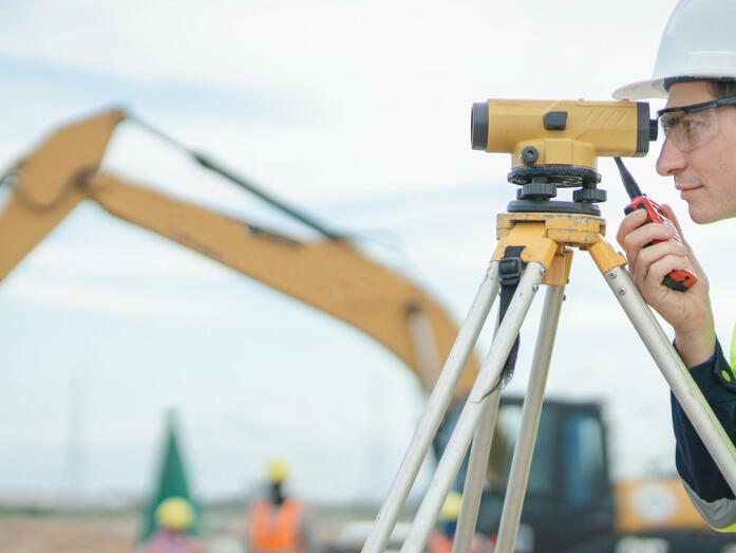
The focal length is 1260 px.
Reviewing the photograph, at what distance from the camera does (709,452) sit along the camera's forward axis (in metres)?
2.09

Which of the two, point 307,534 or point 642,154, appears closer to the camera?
point 642,154

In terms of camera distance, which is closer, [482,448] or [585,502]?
[482,448]

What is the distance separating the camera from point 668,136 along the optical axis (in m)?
2.10

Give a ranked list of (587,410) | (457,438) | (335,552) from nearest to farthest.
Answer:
1. (457,438)
2. (587,410)
3. (335,552)

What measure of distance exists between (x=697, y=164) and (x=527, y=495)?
32.1 feet

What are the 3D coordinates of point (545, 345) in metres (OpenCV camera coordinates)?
(0.32, 0.12, 2.26)

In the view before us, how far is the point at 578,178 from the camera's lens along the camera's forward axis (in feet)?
7.14

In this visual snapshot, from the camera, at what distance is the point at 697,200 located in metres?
2.06

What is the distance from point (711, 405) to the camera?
2124 millimetres

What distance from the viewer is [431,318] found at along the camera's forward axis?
32.3ft

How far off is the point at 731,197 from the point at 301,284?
25.1 ft

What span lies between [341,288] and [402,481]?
7736 millimetres

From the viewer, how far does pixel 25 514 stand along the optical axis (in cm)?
4301

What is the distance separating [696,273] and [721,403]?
0.23 metres

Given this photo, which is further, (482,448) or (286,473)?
(286,473)

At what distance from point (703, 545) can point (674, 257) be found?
9.76m

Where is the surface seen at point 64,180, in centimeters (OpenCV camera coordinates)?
(-230, -73, 964)

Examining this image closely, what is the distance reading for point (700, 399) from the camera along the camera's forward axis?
198 centimetres

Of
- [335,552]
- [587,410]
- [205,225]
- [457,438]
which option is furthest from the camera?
[335,552]

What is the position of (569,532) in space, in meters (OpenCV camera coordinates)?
(1.82, 2.31, 11.31)

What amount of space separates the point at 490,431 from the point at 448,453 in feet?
0.96

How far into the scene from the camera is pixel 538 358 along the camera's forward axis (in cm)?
226
